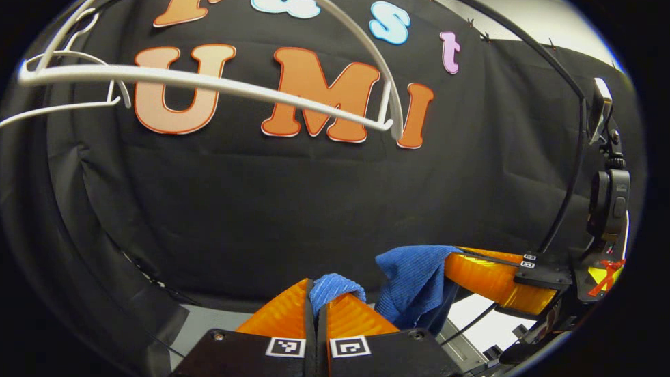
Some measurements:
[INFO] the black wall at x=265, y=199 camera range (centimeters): 68
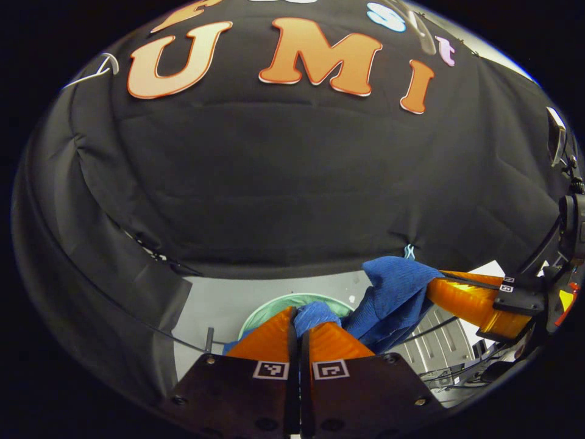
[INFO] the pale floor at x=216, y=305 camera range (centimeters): 81
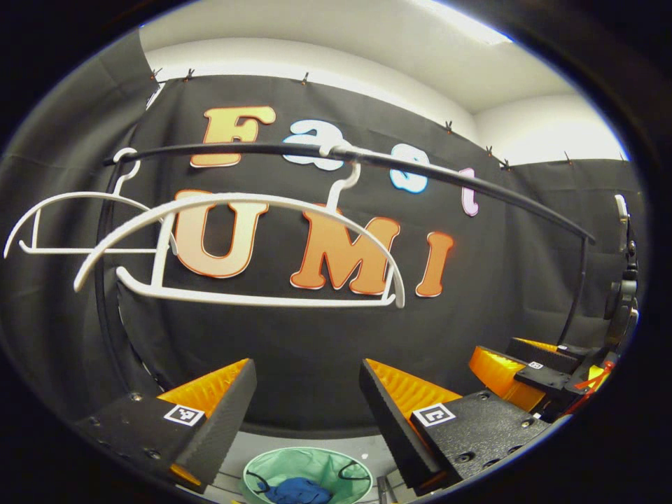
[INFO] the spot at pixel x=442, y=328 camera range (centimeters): 87
